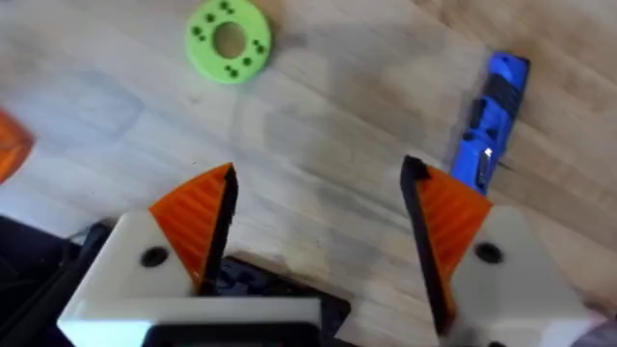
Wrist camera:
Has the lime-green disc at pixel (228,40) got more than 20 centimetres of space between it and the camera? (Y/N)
Y.
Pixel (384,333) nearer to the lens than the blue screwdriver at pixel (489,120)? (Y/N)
N.
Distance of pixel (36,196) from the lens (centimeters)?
43.2 centimetres.
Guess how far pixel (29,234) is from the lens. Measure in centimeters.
44.9 centimetres.
